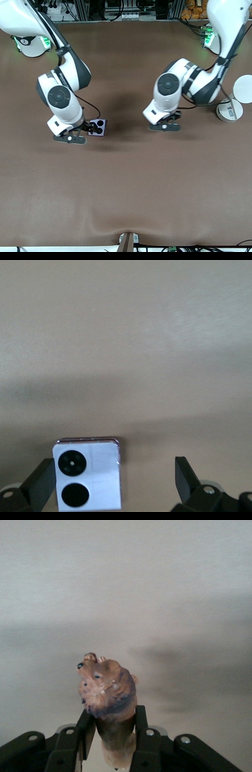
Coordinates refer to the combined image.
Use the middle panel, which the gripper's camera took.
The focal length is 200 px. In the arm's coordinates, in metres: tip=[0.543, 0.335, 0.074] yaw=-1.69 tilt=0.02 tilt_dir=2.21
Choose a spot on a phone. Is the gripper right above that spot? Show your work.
Phone: at (88, 480)
Where the gripper would land: (119, 429)
Offset right in the image ≈ -0.036 m
Offset up in the image ≈ -0.055 m
Image right, in the arm's axes = (cos(yaw), sin(yaw)) = (cos(-1.69), sin(-1.69)) = (-0.119, -0.993)
Image up, in the arm's axes = (-sin(yaw), cos(yaw)) = (0.993, -0.119)
Move = offset right · image right + offset up · image up = -0.036 · (-0.119, -0.993) + (-0.055) · (0.993, -0.119) = (-0.050, 0.042) m
Target = tip + move = (0.543, 0.335) + (-0.050, 0.042) = (0.493, 0.377) m
Length of the move = √((-0.050)² + 0.042²) = 0.065 m
Lined up (within 0.02 m)? 0.065 ≥ 0.02, so no
